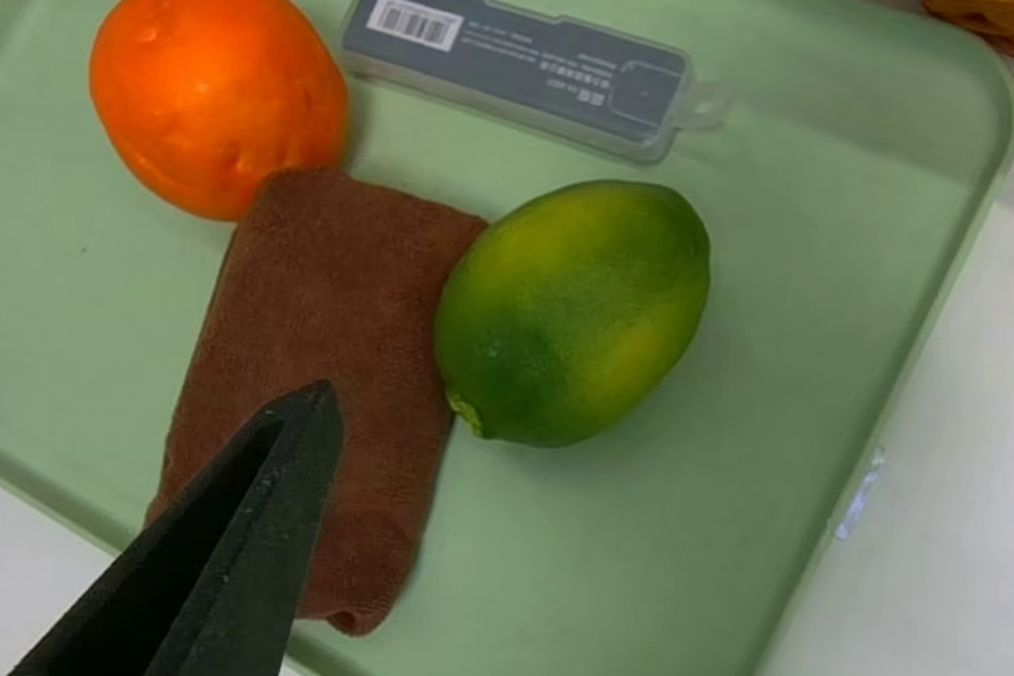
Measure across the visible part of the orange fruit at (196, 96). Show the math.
Physical size ≈ 7.1 cm
Endpoints: (112, 144), (314, 30)
Apparent size = √((314 - 112)² + (144 - 30)²) = 232 px
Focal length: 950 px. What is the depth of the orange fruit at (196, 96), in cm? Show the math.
Depth = focal length · physical size / apparent size = 950 · 7.1 / 232 = 29.1 cm
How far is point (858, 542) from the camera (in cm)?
28.0
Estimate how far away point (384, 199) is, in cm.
27.3
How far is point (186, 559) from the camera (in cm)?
8.9
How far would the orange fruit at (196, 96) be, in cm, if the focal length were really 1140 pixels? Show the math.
Depth = focal length · physical size / apparent size = 1140 · 7.1 / 232 = 34.9 cm
